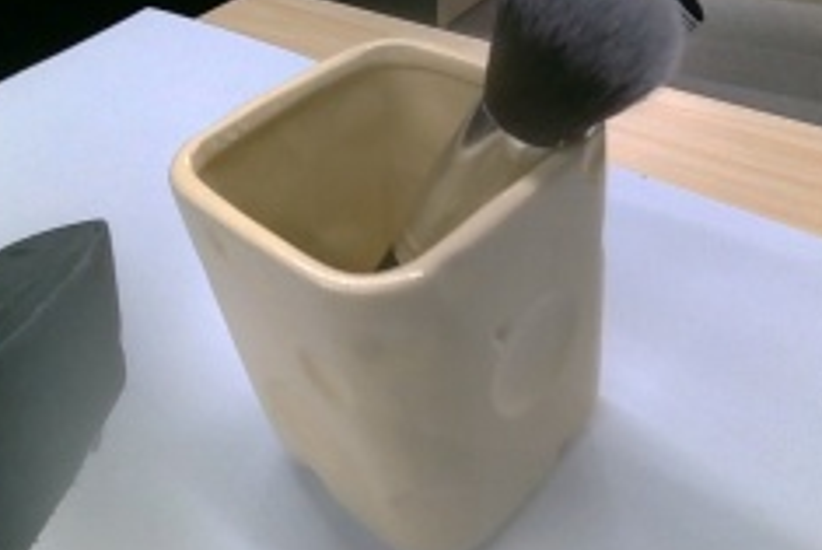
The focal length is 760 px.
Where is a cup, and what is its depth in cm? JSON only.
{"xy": [421, 366], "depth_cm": 15.0}
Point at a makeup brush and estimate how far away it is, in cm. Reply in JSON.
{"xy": [585, 33], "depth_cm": 13.3}
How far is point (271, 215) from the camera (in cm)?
20.9
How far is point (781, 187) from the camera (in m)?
0.334
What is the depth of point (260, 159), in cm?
19.8
